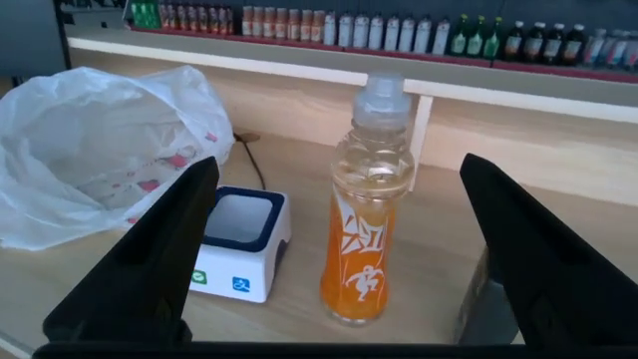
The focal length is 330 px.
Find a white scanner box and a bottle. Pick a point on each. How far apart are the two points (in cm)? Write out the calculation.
White scanner box: pixel (246, 233), depth ≈ 34.0 cm
Bottle: pixel (373, 164), depth ≈ 22.4 cm
Gap in the image plane ≈ 13.1 cm
Depth gap = 34.0 - 22.4 = 11.6 cm
Straight-line distance = √(gap in the image plane² + depth gap²) = √(13.1² + 11.6²) = 17.5 cm
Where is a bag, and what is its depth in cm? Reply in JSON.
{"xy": [105, 133], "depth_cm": 59.7}
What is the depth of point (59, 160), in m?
0.529
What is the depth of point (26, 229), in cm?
39.9
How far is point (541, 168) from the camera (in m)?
0.518
